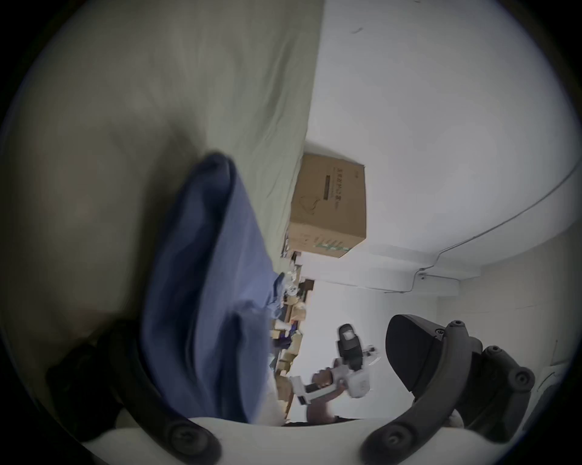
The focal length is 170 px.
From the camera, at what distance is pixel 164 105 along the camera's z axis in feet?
0.17
